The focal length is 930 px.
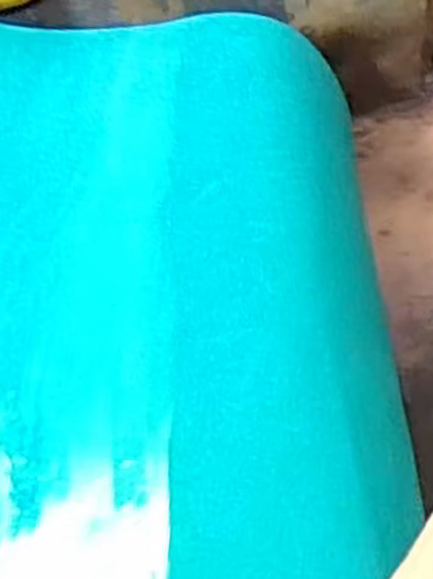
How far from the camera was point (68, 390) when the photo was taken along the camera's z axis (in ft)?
1.72

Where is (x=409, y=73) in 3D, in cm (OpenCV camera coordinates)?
(34.9, -39.1, 164.2)

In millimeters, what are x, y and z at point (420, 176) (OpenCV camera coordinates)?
(355, -197, 1584)

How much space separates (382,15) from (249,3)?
0.92m

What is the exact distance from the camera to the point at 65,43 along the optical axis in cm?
71.0

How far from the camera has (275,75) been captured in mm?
650

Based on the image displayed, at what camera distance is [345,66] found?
1.61m

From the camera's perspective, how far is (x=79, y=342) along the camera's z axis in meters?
0.54

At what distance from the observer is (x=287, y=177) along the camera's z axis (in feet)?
1.99

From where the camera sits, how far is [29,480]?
494 mm

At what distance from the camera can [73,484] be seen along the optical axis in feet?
1.63

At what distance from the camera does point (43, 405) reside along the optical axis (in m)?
0.52

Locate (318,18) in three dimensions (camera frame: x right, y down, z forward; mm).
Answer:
(177, -468, 1576)
